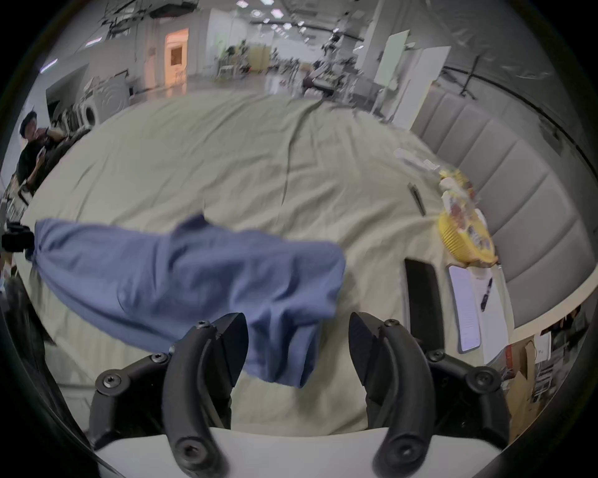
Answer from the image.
<question>depth of the spot at (255, 207)
Answer in meters. Just the number.</question>
<answer>0.243</answer>
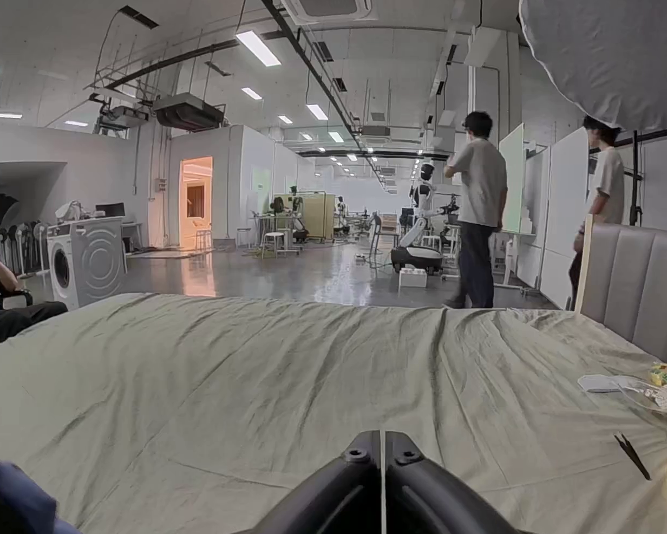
<question>depth of the spot at (624, 460)
Answer in meters. Just the number.</question>
<answer>0.233</answer>
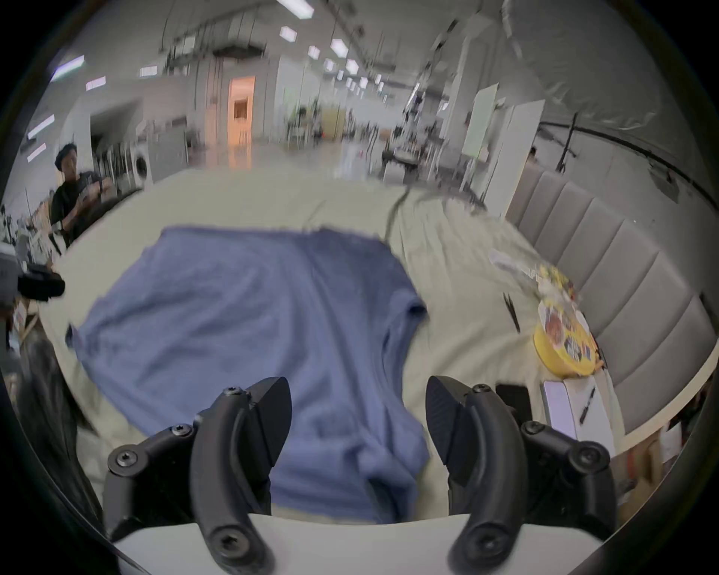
<question>depth of the spot at (331, 459)
Answer in meters. Just the number.</question>
<answer>0.174</answer>
